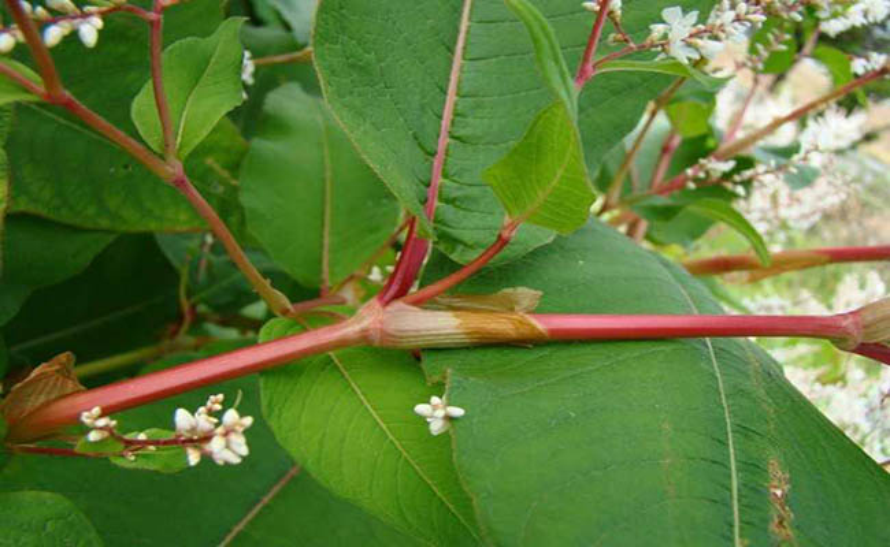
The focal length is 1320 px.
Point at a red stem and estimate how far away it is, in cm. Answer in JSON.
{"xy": [184, 378], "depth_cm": 15.4}
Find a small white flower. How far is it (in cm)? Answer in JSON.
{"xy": [438, 415], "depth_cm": 15.2}
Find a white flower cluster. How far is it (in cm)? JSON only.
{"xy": [221, 434], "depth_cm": 14.6}
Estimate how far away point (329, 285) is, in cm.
20.6
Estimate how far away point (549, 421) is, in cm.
15.4
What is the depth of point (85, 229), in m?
0.202
